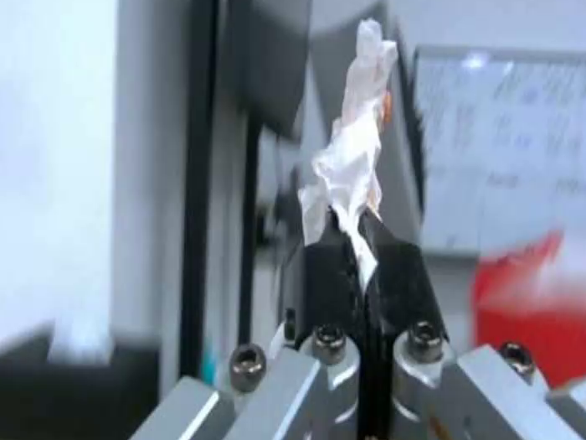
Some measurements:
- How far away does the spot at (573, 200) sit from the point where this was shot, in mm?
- I'd estimate 2658 millimeters.
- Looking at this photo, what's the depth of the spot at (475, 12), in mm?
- It's 2561 millimeters away.
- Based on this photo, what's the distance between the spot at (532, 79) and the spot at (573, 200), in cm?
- Best guess: 68.7 centimeters.
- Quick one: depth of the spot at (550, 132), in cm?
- Estimated at 261.4 centimeters.
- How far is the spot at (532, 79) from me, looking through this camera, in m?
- 2.585 meters.
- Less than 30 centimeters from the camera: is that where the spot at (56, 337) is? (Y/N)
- N
